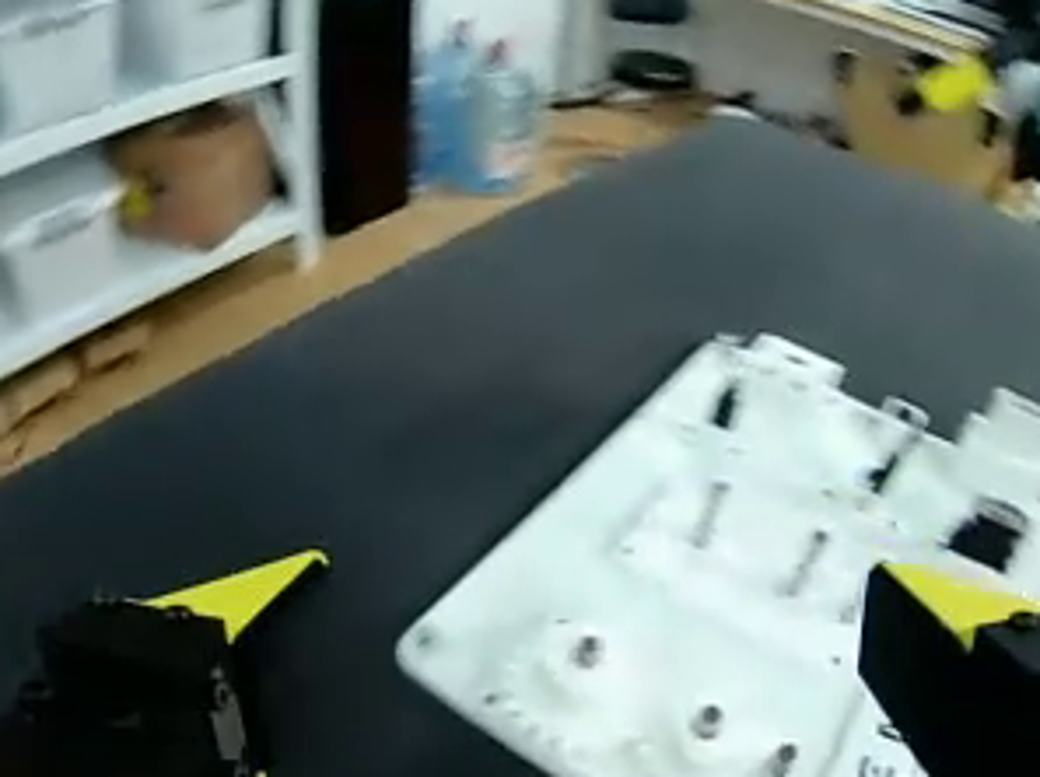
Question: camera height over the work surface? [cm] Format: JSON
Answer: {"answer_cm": 27.9}

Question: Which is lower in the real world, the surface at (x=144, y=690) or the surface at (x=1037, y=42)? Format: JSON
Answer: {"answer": "surface at (x=144, y=690)"}

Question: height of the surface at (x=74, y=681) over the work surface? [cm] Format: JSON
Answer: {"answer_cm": 20.5}

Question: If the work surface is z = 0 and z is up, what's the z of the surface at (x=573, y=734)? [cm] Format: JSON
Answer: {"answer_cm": 1.9}

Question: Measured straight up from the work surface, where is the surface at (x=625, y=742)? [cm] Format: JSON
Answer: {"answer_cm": 1.8}

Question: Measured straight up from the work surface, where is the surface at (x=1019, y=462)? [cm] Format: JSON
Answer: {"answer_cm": 3.5}

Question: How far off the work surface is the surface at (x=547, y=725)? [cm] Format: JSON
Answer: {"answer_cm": 1.9}

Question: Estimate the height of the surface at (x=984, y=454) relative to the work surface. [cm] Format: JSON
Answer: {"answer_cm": 3.0}

